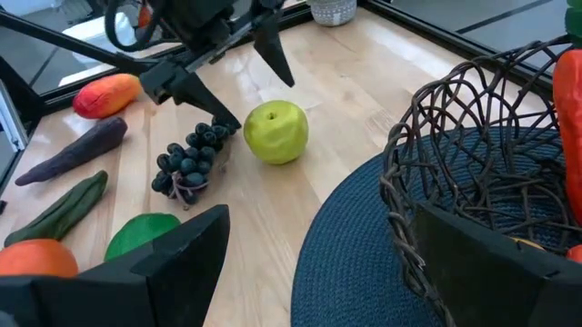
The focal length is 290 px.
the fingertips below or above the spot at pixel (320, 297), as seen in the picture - Above.
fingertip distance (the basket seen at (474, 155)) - 231mm.
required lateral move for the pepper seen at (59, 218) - Left.
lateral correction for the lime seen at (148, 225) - Left.
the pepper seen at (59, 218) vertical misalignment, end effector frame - 124mm down.
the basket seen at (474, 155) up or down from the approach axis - Down.
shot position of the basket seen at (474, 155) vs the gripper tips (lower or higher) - Higher.
